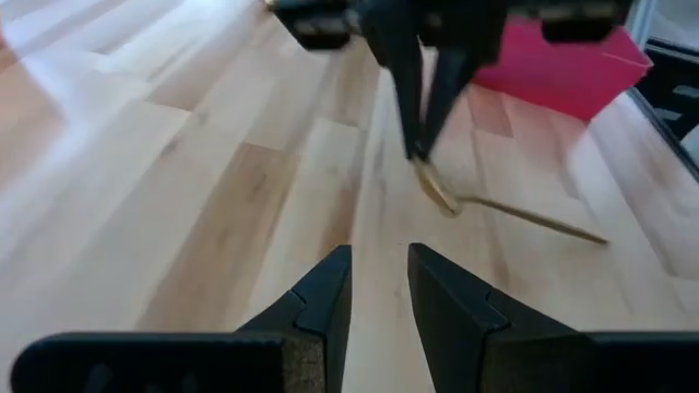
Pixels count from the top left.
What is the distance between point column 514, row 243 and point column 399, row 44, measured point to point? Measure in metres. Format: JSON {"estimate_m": 0.149}
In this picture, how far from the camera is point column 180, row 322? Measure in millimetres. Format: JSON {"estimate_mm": 162}
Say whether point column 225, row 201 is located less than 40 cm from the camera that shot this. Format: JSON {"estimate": true}
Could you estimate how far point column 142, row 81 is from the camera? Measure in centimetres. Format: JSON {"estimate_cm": 27.5}
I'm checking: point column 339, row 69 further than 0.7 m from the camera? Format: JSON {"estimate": false}
